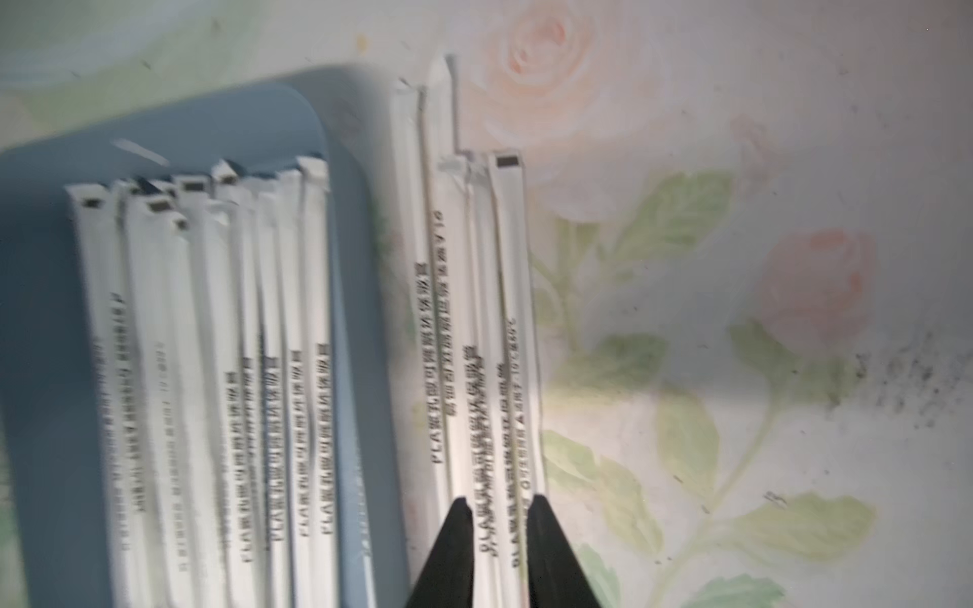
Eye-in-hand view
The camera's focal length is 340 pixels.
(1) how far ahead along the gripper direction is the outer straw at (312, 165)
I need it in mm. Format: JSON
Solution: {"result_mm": 119}
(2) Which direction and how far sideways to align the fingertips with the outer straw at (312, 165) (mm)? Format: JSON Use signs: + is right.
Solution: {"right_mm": -89}
